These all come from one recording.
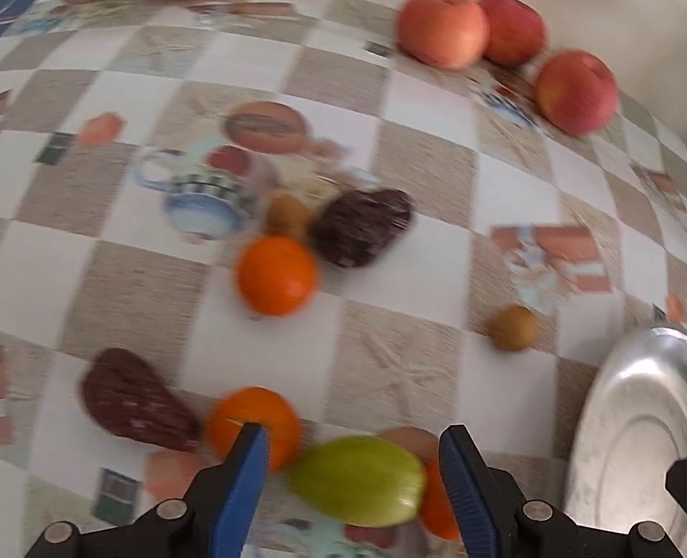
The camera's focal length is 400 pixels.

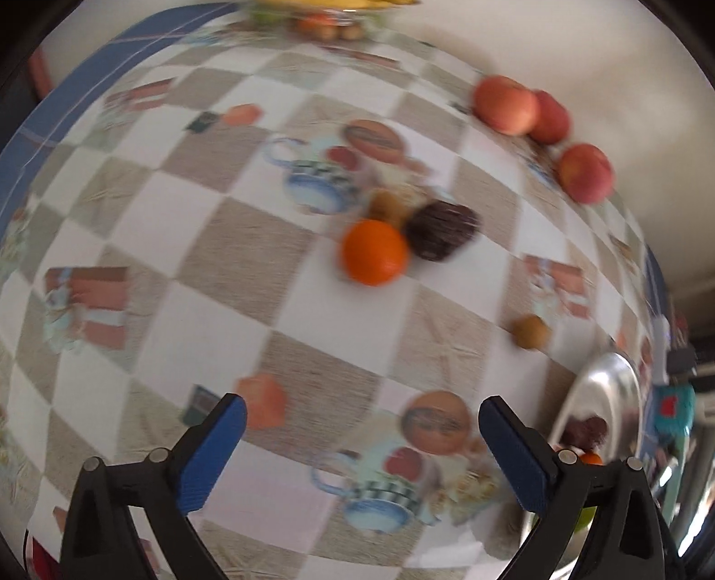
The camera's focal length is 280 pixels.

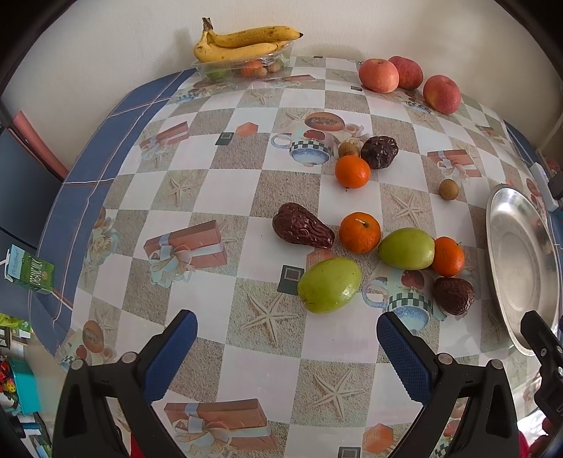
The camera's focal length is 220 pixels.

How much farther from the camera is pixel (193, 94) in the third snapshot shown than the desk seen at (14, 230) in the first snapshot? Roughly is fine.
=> 14 cm
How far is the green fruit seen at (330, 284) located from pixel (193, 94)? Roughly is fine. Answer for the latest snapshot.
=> 41 cm
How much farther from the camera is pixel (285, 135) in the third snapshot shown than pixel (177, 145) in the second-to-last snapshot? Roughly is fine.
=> 9 cm
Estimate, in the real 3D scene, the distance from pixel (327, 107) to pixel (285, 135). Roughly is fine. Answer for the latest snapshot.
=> 9 cm
